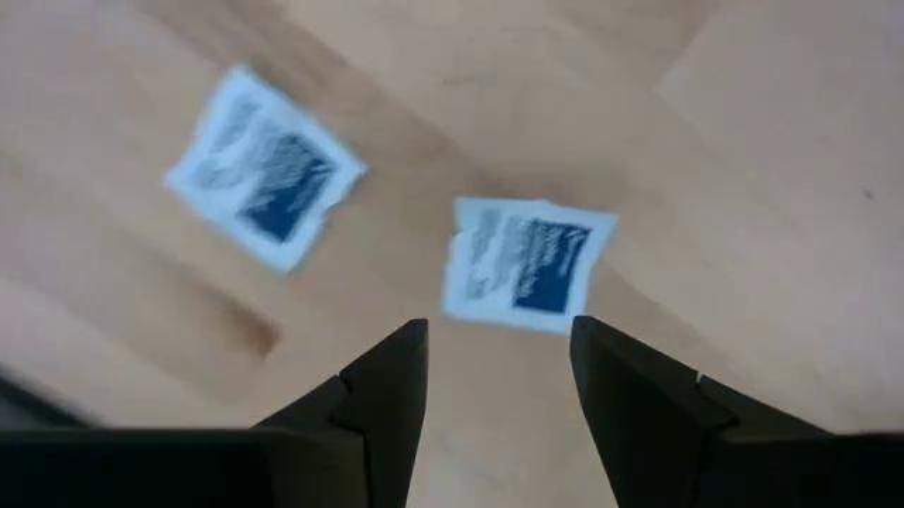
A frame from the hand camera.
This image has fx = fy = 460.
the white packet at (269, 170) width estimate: 0.049 m
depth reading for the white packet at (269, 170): 0.146 m
